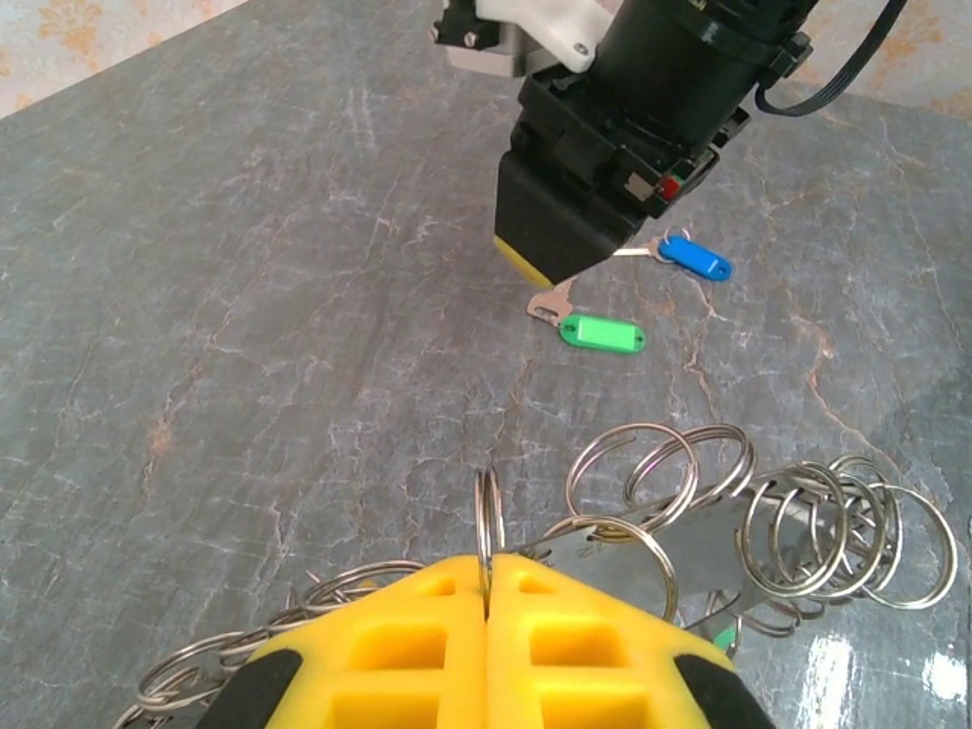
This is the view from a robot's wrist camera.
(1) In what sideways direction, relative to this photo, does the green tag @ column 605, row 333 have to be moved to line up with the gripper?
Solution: left
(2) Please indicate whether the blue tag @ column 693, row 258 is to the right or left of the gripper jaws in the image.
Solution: right
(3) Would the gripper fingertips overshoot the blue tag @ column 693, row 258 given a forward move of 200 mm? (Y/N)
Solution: N
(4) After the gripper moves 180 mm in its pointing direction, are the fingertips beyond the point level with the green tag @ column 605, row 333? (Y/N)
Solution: N
